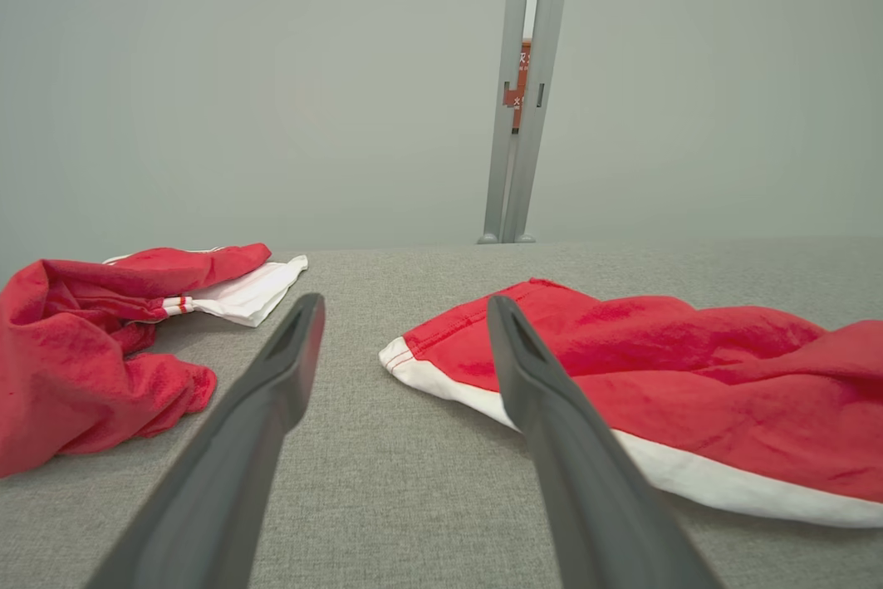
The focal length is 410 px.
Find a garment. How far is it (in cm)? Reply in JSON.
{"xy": [47, 393], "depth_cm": 18.7}
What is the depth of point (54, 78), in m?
0.593
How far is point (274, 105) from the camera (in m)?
0.633
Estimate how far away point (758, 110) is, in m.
0.653
